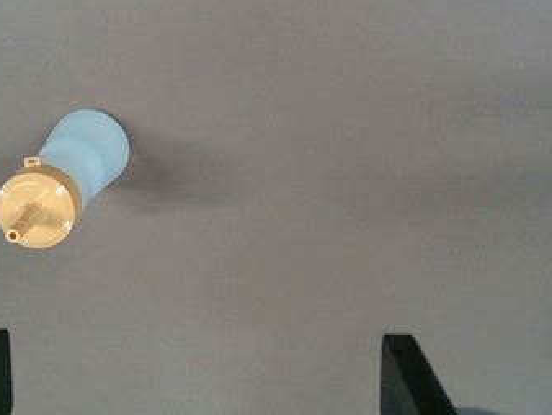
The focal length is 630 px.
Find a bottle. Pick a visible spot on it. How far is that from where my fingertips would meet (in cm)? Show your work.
Where the fingertips would meet: pixel (200, 347), depth ≈ 16.4 cm
Bottle: pixel (40, 203), depth ≈ 40.9 cm
Forward = object depth − fingertip depth = 40.9 − 16.4 = 24.5 cm
Right of the fingertips ≈ -12.0 cm
Down from the fingertips ≈ -0.4 cm
Total distance = √(forward² + right² + down²) = √(24.5² + (-12.0)² + (-0.4)²) = 27.3 cm
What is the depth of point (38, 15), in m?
0.540
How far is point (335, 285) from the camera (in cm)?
59.3
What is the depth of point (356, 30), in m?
0.539
